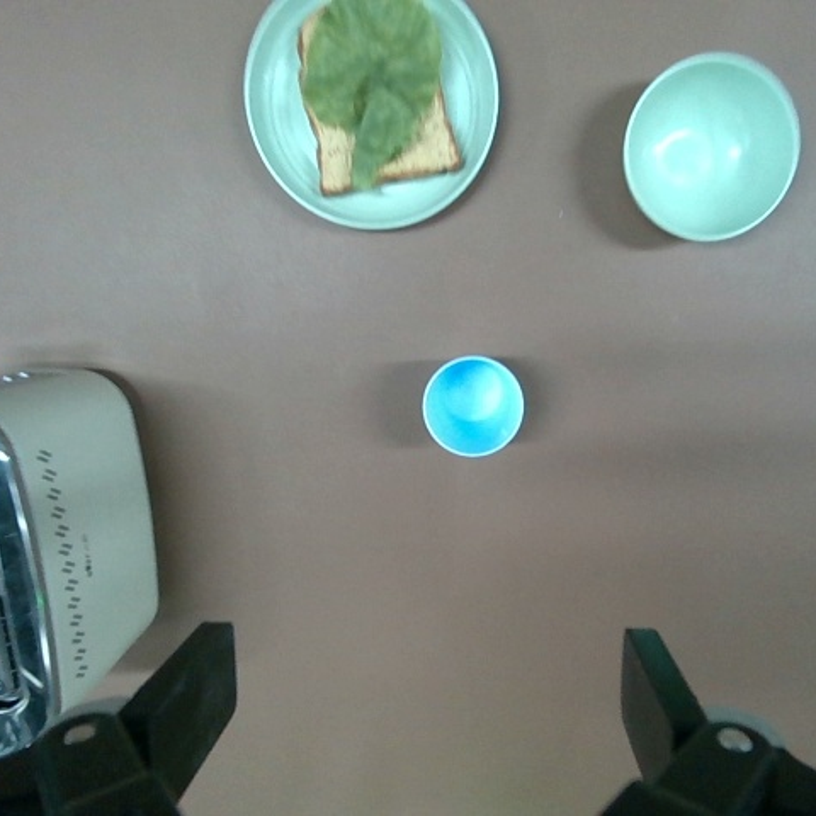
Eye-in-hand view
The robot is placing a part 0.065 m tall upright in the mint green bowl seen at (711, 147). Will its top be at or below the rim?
No.

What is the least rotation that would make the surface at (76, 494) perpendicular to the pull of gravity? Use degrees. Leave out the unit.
89

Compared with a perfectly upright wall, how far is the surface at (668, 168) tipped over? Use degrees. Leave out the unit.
83

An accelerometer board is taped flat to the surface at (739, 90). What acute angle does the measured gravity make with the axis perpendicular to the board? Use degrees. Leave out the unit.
48

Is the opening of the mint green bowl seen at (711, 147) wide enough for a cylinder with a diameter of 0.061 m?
Yes.

